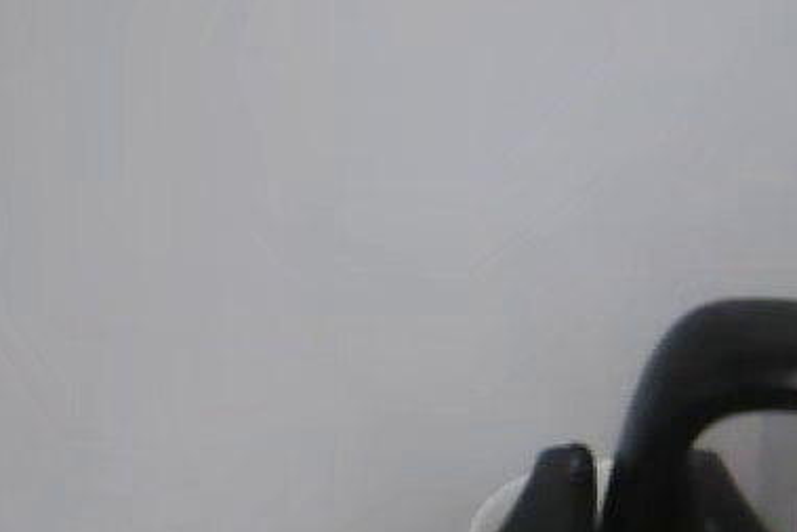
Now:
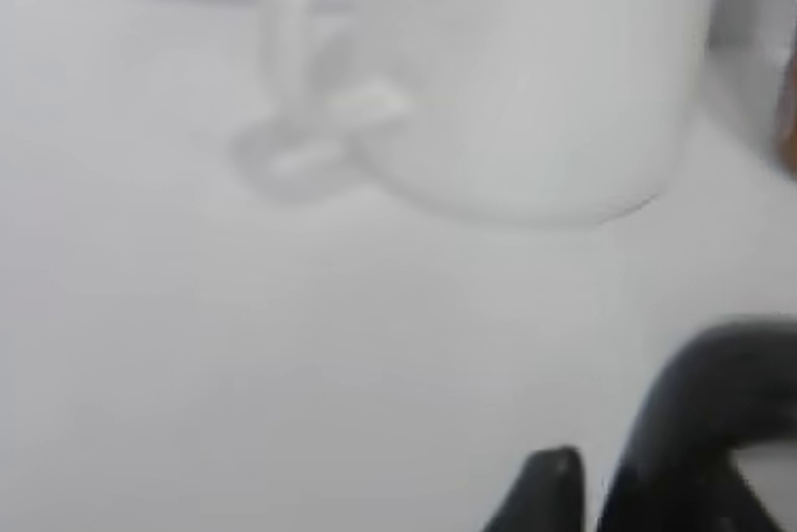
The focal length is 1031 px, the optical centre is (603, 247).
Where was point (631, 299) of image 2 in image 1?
out of view
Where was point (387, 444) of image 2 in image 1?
out of view
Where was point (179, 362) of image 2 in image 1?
out of view
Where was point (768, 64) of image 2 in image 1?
out of view
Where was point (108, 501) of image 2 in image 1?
out of view
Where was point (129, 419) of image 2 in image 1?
out of view
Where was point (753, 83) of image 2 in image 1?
out of view
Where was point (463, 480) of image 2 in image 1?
out of view
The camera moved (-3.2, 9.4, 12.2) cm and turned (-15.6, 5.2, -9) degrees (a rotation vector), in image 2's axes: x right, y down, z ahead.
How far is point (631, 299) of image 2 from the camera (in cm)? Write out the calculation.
In image 1: out of view, so can't triangulate
Depth by eye ≈ 23.2 cm
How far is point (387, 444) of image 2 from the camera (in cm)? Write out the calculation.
In image 1: out of view, so can't triangulate
Depth by eye ≈ 18.6 cm
